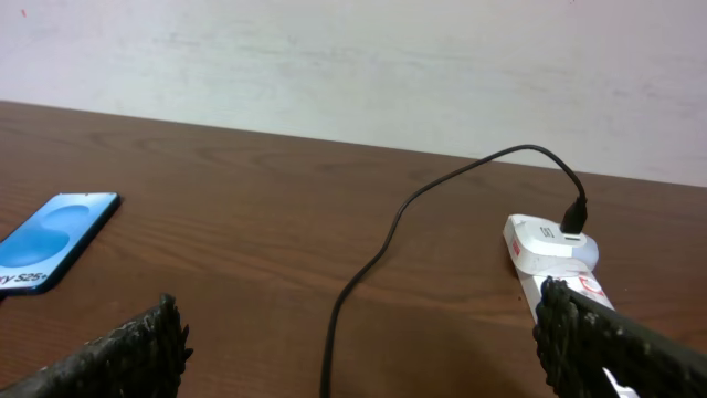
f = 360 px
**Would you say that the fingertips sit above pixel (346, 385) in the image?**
Yes.

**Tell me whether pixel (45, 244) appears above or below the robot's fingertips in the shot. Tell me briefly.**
Pixel (45, 244) appears above the robot's fingertips in the shot.

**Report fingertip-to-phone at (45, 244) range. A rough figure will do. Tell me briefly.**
The gap is 387 mm.

